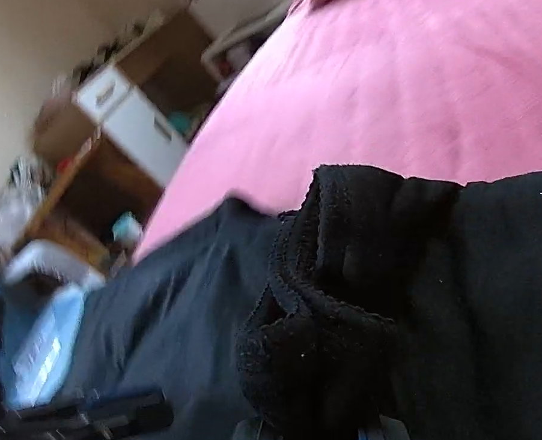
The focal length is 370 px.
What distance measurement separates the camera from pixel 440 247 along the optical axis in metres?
0.163

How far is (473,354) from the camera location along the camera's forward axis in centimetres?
13.3

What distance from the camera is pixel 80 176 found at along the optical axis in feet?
4.771

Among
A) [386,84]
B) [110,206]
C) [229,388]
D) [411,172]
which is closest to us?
[229,388]

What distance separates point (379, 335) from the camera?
0.088 meters

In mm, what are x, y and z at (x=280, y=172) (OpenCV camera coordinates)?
(10, -49, 384)

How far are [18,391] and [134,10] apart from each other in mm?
2099

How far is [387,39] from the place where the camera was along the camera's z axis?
50.5 cm

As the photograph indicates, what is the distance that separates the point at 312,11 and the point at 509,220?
102.7cm

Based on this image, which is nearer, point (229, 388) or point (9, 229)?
point (229, 388)

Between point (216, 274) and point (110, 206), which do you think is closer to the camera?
point (216, 274)

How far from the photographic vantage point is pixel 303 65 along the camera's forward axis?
0.610 meters

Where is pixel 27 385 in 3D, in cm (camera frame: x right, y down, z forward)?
(-71.9, 42.0, 81.4)

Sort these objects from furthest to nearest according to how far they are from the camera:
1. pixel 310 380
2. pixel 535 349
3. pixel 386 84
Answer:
1. pixel 386 84
2. pixel 535 349
3. pixel 310 380

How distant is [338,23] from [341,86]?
1.213ft

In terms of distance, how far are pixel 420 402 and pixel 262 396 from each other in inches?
3.37

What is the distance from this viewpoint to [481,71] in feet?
1.049

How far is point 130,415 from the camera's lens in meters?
0.174

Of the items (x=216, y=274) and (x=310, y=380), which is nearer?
(x=310, y=380)

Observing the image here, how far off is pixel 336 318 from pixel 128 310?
1.085 feet

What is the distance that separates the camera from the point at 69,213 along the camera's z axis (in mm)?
1485

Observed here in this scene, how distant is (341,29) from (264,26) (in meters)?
1.012

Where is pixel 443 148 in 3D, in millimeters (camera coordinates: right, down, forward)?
(136, -63, 273)
